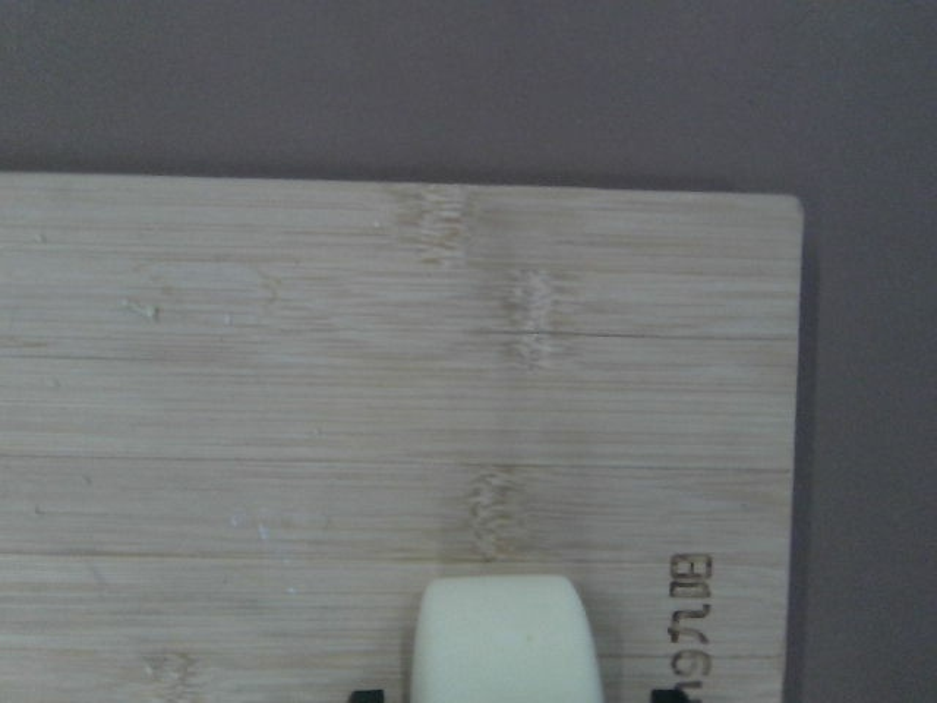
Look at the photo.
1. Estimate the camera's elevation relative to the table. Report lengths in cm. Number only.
17.2
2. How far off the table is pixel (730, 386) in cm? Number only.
1.5
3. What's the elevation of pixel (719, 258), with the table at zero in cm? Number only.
1.5
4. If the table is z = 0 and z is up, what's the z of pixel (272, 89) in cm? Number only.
0.0
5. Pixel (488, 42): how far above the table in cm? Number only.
0.0
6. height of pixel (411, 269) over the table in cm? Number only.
1.7
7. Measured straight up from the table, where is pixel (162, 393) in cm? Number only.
1.7
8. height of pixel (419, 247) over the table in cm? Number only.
1.7
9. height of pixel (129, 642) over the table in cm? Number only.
1.7
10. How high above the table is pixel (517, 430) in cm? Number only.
1.6
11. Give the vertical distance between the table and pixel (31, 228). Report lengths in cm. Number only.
1.7
